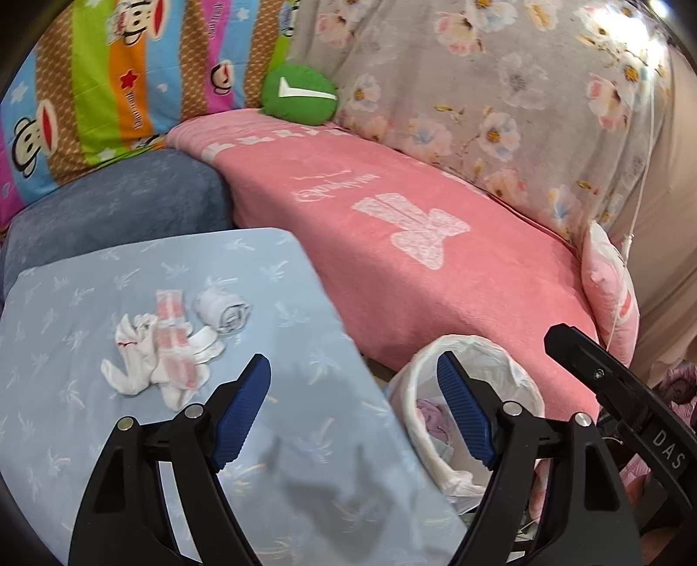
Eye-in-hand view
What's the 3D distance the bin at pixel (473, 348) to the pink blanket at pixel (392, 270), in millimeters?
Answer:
Approximately 187 mm.
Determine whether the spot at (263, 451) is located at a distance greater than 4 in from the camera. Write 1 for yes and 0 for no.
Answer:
1
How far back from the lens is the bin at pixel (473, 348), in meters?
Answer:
Approximately 0.393 m.
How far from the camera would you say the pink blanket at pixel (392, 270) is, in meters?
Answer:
Approximately 0.444 m.
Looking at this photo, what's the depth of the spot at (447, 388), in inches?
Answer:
Approximately 4.1 in.
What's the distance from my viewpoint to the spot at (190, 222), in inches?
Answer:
Approximately 24.1 in.
